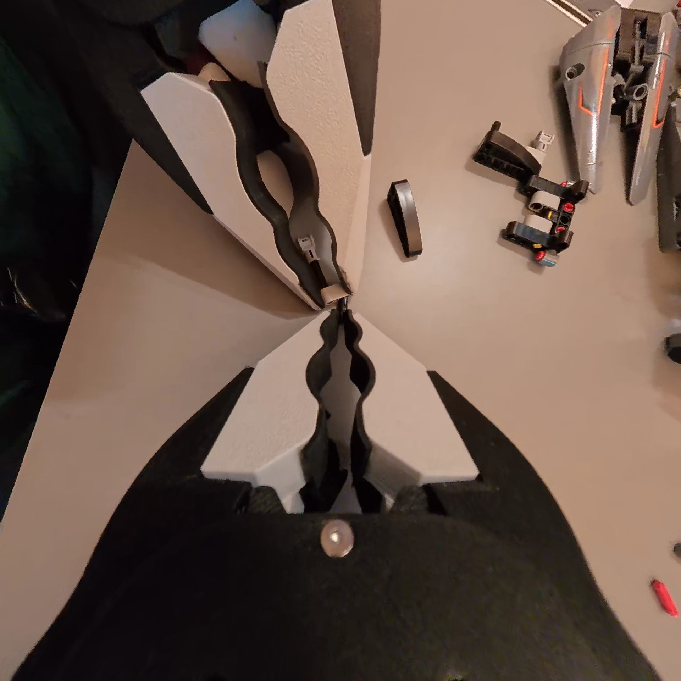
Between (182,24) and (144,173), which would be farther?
(144,173)

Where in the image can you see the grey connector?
[306,245]

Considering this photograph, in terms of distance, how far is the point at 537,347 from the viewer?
16.2 cm

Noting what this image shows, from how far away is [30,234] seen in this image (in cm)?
13.8

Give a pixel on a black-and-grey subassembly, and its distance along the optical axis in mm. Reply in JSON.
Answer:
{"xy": [541, 210], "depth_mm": 169}

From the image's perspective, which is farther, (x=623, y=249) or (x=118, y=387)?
(x=623, y=249)

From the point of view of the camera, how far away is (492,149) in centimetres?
16.4

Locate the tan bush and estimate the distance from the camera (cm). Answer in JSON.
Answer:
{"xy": [333, 291], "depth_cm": 15.0}

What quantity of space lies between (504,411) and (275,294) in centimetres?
14.0

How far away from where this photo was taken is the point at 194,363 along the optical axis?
14.7 centimetres

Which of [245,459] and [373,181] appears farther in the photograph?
[373,181]

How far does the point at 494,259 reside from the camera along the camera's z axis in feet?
0.55

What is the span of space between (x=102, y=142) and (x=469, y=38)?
24.1 centimetres

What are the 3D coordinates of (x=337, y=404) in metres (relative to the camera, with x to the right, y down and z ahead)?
(-0.001, 0.033, 0.150)

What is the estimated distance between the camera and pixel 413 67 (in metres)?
0.18

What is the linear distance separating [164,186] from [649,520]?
0.32 m

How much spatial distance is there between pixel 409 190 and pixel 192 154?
103 mm

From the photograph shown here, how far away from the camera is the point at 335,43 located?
0.09 m

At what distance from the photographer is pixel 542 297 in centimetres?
16.6

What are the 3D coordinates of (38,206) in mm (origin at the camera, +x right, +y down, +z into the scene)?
(-150, -66, 142)
